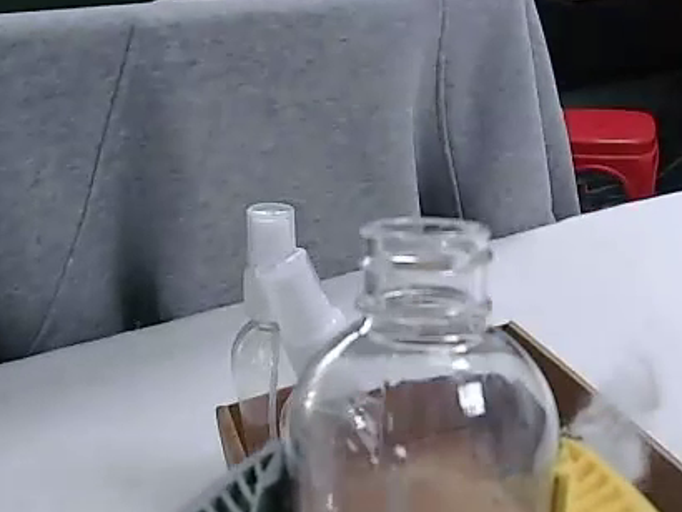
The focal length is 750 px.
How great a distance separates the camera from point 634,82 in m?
1.85

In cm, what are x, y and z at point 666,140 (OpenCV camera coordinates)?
(80.5, -28.6, 184.1)

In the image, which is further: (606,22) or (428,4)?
(606,22)

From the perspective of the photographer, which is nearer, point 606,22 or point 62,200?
point 62,200

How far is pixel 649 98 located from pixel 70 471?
71.19 inches

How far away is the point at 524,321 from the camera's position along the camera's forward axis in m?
0.46

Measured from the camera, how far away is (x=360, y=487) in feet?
0.33

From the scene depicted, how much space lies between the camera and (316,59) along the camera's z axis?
0.46 m

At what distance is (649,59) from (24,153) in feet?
5.68

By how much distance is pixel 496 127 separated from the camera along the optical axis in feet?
1.75

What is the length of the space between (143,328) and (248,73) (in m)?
0.18

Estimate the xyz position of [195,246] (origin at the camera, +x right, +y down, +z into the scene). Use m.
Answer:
(-0.091, -0.005, 0.479)

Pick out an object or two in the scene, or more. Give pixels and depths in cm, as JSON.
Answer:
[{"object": "capped bottle", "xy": [268, 298], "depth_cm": 25.1}, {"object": "box", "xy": [669, 487], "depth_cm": 27.0}]

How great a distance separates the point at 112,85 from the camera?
43.0cm

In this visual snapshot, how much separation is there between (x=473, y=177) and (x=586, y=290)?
118mm

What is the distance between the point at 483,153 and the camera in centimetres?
53.7

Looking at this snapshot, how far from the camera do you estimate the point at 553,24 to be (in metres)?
1.74

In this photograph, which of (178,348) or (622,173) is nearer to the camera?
(178,348)
